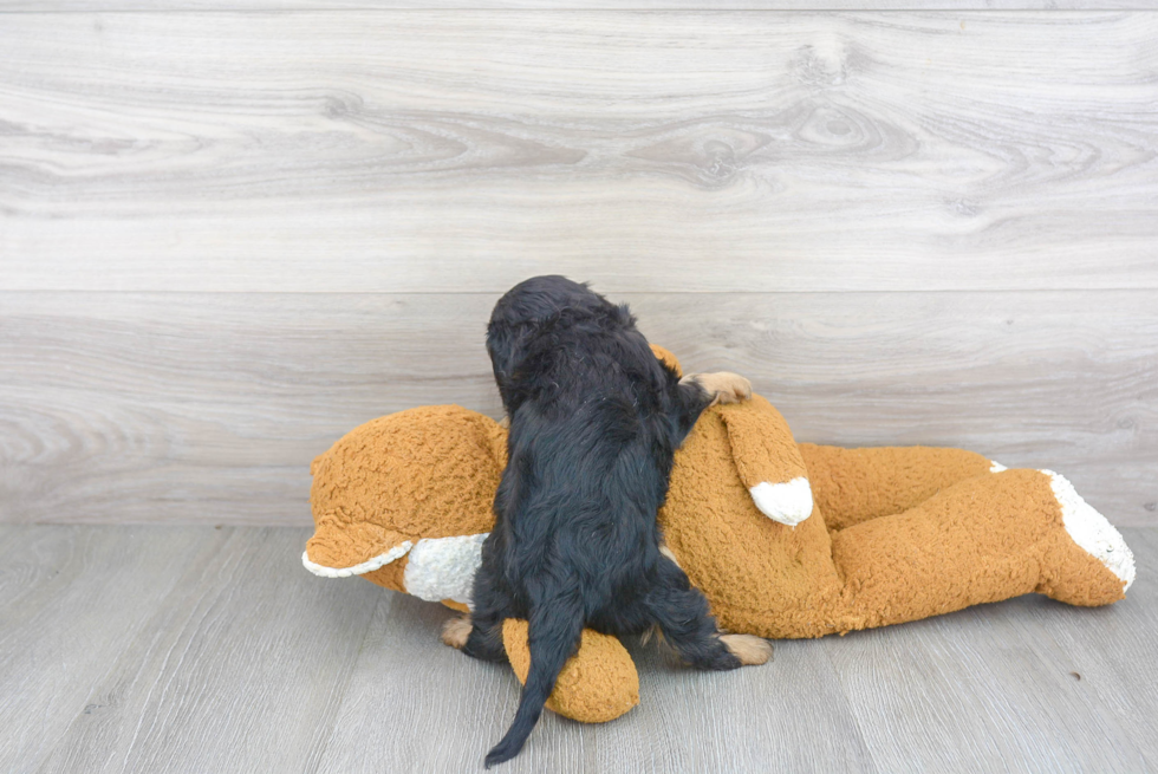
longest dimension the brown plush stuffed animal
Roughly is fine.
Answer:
56 cm
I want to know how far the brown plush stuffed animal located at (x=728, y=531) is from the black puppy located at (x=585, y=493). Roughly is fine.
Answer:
12 cm
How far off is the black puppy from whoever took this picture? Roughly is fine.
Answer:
69 cm
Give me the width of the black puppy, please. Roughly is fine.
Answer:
11 cm
